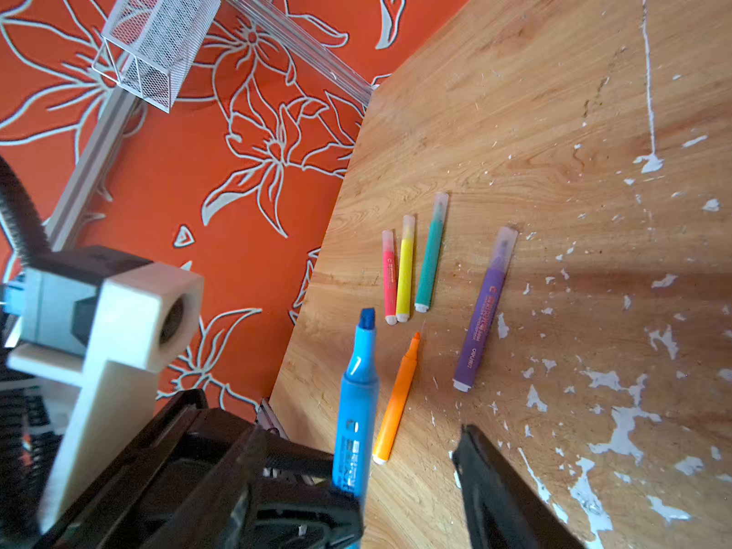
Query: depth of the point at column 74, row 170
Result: 50.1 cm
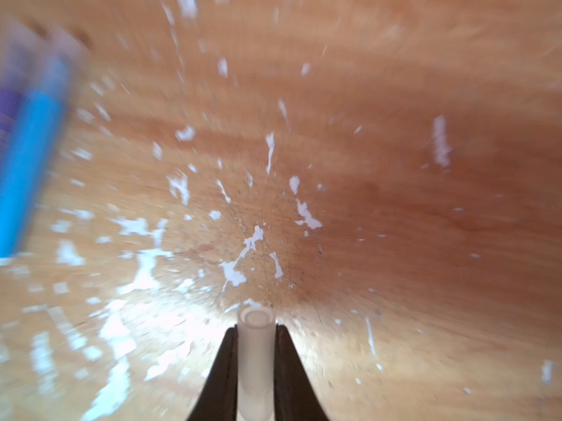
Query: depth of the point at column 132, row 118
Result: 13.7 cm
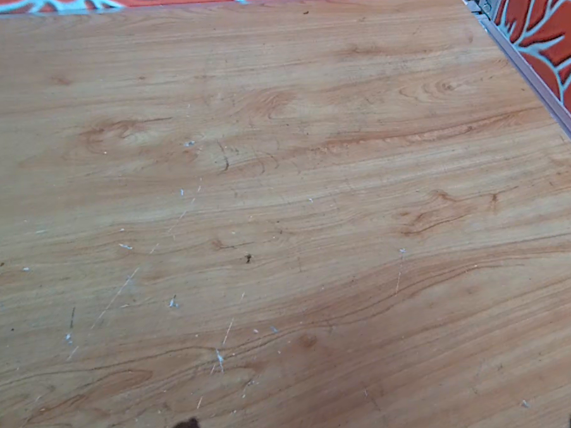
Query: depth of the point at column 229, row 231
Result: 29.3 cm
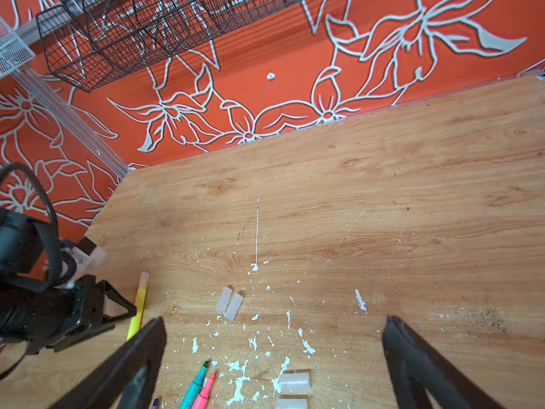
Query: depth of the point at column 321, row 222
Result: 41.2 cm
